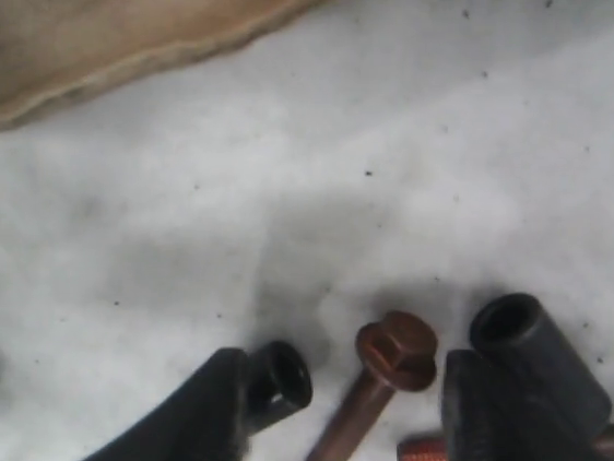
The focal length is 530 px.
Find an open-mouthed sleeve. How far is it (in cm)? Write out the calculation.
Pixel: (541, 354)
Opposite edges: (485, 307), (609, 414)
Span in the image = √((609 - 485)² + (414 - 307)²) = 164 px
Real span ≈ 3.8 cm
Distance from the camera = focal length · real span / span in the image = 530 · 3.8 / 164 = 12.3 cm
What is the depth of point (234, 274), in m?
0.131
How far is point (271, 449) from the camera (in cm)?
15.6
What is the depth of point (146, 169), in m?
0.120
